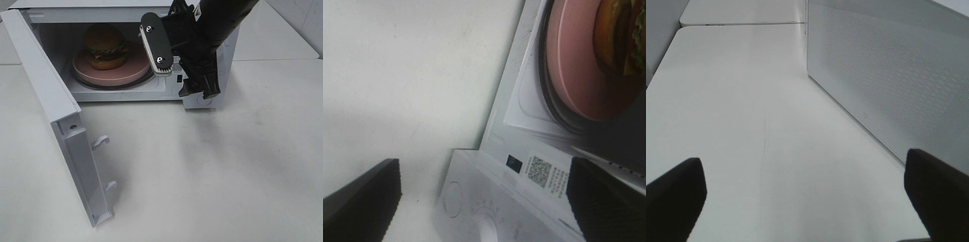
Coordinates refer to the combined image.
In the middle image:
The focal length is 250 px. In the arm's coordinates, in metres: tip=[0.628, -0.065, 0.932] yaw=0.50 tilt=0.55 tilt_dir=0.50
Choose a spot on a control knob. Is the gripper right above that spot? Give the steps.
Control knob: pixel (487, 230)
Spot straight below the gripper: (391, 88)
Error right in the image ≈ 0.038 m
Error up in the image ≈ -0.098 m
Image right, in the arm's axes = (cos(yaw), sin(yaw)) = (cos(0.50), sin(0.50)) = (0.878, 0.479)
Image up, in the arm's axes = (-sin(yaw), cos(yaw)) = (-0.479, 0.878)
Move = error right × image right + error up × image up = 0.038 × (0.878, 0.479) + (-0.098) × (-0.479, 0.878) = (0.080, -0.068) m
New position = tip + move = (0.628, -0.065) + (0.080, -0.068) = (0.708, -0.133) m
Distance to move = √(0.080² + (-0.068)²) = 0.105 m
Lined up (within 0.02 m)? 0.105 ≥ 0.02, so no
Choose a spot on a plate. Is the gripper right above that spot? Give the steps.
Plate: pixel (576, 61)
Spot straight below the gripper: (391, 88)
Error right in the image ≈ 0.204 m
Error up in the image ≈ 0.022 m
Image right, in the arm's axes = (cos(yaw), sin(yaw)) = (cos(0.50), sin(0.50)) = (0.878, 0.479)
Image up, in the arm's axes = (-sin(yaw), cos(yaw)) = (-0.479, 0.878)
Move = error right × image right + error up × image up = 0.204 × (0.878, 0.479) + 0.022 × (-0.479, 0.878) = (0.169, 0.117) m
New position = tip + move = (0.628, -0.065) + (0.169, 0.117) = (0.797, 0.052) m
Distance to move = √(0.169² + 0.117²) = 0.206 m
Lined up (within 0.02 m)? 0.206 ≥ 0.02, so no
